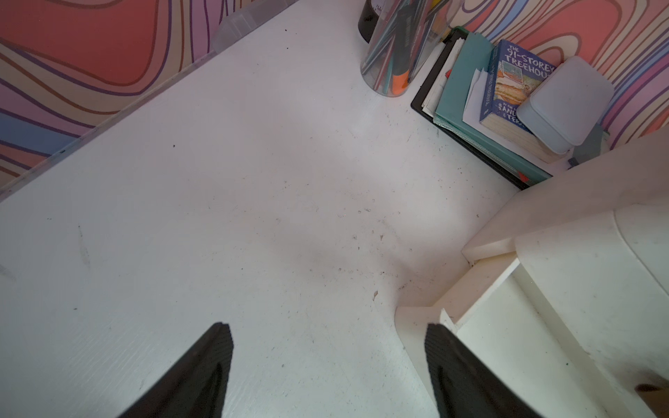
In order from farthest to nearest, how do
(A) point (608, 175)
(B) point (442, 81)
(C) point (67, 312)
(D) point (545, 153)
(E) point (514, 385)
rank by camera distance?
(B) point (442, 81) > (D) point (545, 153) > (E) point (514, 385) > (A) point (608, 175) > (C) point (67, 312)

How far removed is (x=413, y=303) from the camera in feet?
0.872

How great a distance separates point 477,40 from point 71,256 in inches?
25.54

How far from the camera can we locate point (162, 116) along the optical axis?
26.7 centimetres

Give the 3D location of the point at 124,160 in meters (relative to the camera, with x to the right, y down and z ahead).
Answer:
(-0.218, -0.044, 0.241)

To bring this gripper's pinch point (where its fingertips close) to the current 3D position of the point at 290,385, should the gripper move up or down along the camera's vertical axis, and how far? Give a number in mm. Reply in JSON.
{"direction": "down", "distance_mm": 102}

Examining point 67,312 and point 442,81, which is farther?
point 442,81

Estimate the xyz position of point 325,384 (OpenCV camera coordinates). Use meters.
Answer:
(-0.009, 0.157, 0.218)

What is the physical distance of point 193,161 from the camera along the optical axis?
0.258 m

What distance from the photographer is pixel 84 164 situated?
23.1 cm

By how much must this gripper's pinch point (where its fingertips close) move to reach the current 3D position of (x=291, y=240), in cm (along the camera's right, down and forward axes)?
(-4.7, -1.5, 16.0)

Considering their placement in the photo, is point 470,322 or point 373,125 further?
point 373,125

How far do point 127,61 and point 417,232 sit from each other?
0.392m

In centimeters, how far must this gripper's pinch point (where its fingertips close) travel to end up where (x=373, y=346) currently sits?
17.2

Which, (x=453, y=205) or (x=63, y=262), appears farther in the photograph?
(x=453, y=205)

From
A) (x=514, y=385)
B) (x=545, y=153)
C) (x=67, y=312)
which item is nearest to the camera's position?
(x=67, y=312)

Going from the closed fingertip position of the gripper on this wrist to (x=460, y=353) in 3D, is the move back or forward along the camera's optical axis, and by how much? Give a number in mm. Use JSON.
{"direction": "back", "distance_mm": 20}

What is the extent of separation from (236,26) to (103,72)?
16.3cm

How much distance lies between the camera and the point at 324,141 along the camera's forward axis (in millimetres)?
311

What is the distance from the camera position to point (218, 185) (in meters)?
0.256

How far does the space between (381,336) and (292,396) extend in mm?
99

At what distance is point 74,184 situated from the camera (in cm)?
22.3

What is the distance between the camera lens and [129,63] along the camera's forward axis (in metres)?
0.270

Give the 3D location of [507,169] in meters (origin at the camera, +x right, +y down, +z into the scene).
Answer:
(0.271, -0.052, 0.365)

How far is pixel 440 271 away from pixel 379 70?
0.274 metres

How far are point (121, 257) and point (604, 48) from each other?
2.390ft

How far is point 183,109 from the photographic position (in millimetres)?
276
